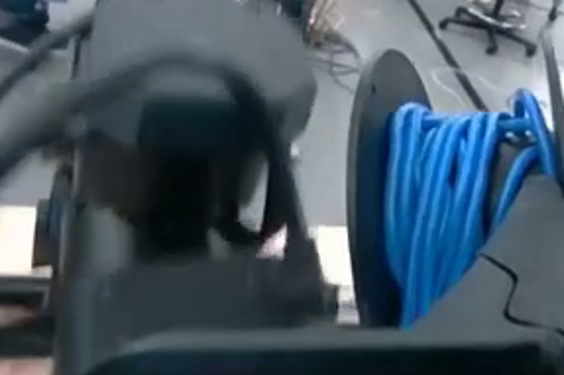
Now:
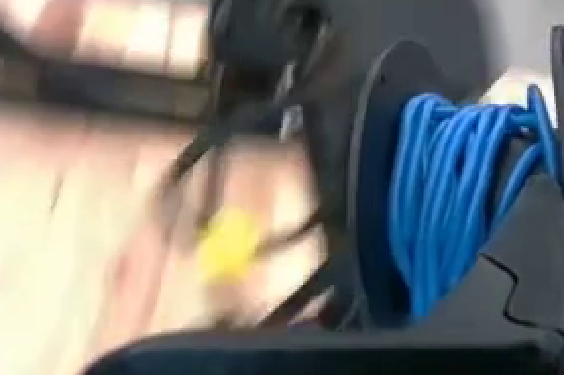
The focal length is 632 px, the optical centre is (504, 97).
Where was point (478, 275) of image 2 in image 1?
on the gripper
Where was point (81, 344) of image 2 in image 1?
out of view
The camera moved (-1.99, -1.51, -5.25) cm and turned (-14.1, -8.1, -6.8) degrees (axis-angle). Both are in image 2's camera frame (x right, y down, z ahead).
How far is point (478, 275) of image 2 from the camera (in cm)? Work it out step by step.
Match in image 1: it moves with the camera, so can't triangulate
Depth by eye ≈ 6.8 cm
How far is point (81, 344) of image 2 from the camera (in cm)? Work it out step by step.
Match in image 1: out of view, so can't triangulate
Depth by eye ≈ 46.1 cm
